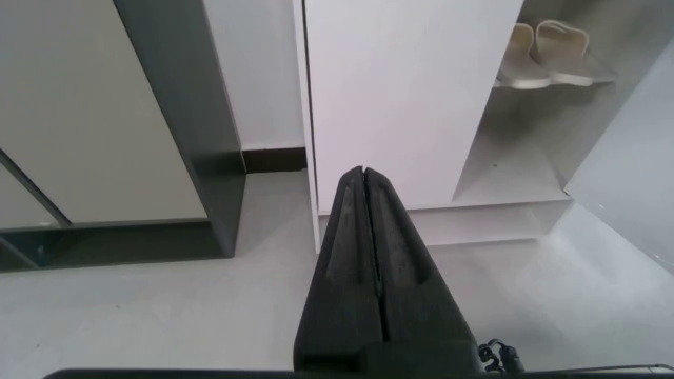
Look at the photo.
Input: Quick check: how far is the pale floor at pixel <211, 305> from the spot at <630, 361>? Use centimetres.
Output: 75.5 cm
Input: How far from the camera would you say the spot at <630, 361> is? Use centimetres.
Output: 59.3 cm
Input: Can you tell me whether the spot at <86, 299> or the spot at <53, 136> is closer to the camera?
Output: the spot at <53, 136>
Input: From this vantage point, how far off is the spot at <583, 220>? Use centimetres.
Output: 78.5 cm
